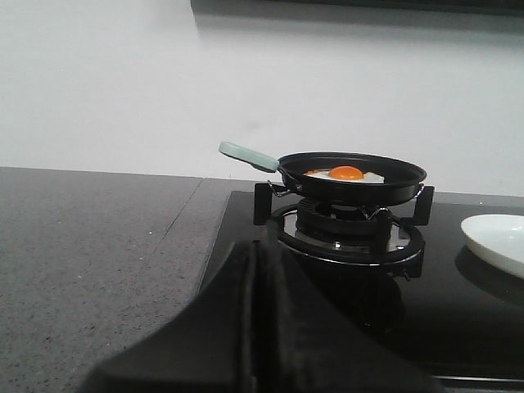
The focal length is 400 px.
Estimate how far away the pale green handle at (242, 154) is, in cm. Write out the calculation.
Real size: about 6.3 cm
Edges: (219, 145), (278, 168)
Size in pixels = sqrt((278 - 219)^2 + (168 - 145)^2) = 63 px
Distance = focal length * real size / size in pixels = 400 * 6.3 / 63 = 40.0 cm
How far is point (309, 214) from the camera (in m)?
0.444
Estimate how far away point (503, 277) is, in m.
0.392
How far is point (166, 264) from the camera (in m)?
0.386
